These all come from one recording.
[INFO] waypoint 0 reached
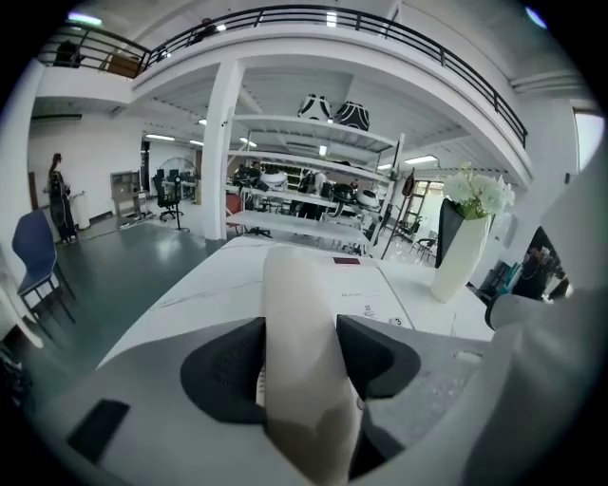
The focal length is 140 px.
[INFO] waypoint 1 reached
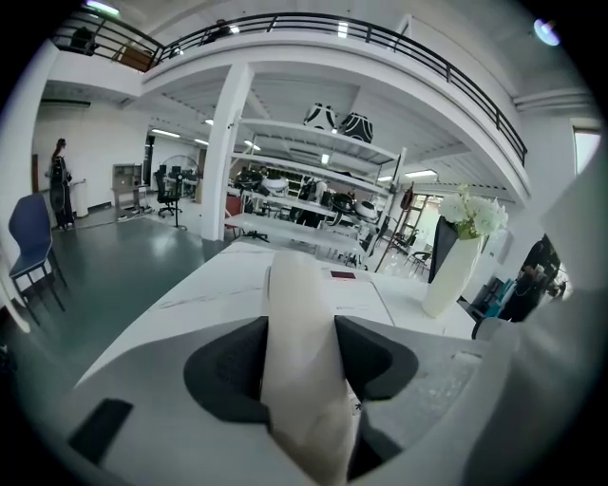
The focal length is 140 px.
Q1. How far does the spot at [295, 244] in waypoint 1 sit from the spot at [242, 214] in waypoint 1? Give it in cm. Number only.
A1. 122

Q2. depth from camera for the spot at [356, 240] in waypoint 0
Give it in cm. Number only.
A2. 175

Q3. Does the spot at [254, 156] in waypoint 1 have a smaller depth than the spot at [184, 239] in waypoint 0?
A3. Yes

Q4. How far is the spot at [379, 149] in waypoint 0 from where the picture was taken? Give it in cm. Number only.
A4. 153

